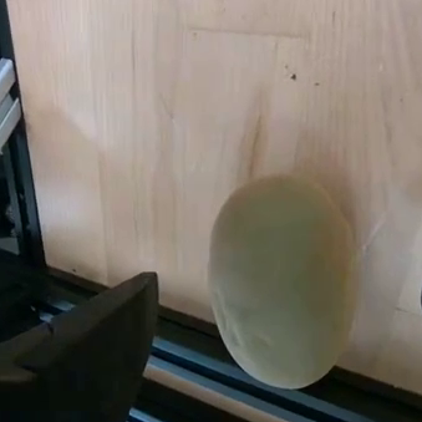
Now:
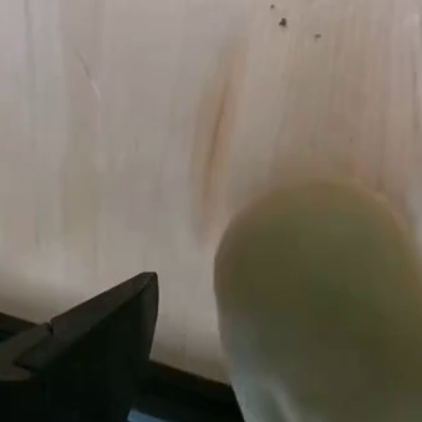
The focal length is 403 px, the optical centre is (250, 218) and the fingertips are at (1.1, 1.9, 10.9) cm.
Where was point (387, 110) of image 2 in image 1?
[368, 130]
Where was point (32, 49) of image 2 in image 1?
[136, 102]
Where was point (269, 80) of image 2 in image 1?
[287, 113]
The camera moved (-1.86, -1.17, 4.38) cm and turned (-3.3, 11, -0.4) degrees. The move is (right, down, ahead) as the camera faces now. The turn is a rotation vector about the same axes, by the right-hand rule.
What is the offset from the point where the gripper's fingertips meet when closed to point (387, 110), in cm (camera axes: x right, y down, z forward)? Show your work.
Match in image 1: (368, 130)
Lens distortion: small
With the camera's turn undone = (368, 130) rotated by (3.3, -11, 0.4) degrees = (289, 110)
Parallax in x = 289 - 387 = -98 px
Pixels from centre = 289 - 250 = 39 px
Depth = (focal length × move right - pixels from centre × move ahead) / parallax = (403 × (-1.86) - 39 × 4.38) / (-98) = (-749.58 - 170.82) / (-98) = -920.4 / (-98) = 9.4 cm
Right of the camera = (x - centre x) × depth / focal length = (387 - 250) × 9.4 / 403 = 3.2 cm
Down from the camera = (y - centre y) × depth / focal length = (110 - 218) × 9.4 / 403 = -2.5 cm
From the fingertips = (right, down, depth) - fingertips = (3.2, -2.5, 9.4) - (1.1, 1.9, 10.9) = (2.1, -4.4, -1.5) cm
If I closed now, would that point be between the fingertips? no
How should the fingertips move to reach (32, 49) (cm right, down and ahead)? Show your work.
Match in image 1: (136, 102)
Lens distortion: small, but the shift is too small to rely on once the turn is undone
Depth ≈ 11.1 cm
Right of the camera = (x - centre x) × depth / focal length = (32 - 250) × 11.1 / 403 = -6.0 cm
Down from the camera = (y - centre y) × depth / focal length = (49 - 218) × 11.1 / 403 = -4.7 cm
From the fingertips = (right, down, depth) - fingertips = (-6.0, -4.7, 11.1) - (1.1, 1.9, 10.9) = (-7.1, -6.6, 0.2) cm
If I closed now, would that point be between the fingertips? no
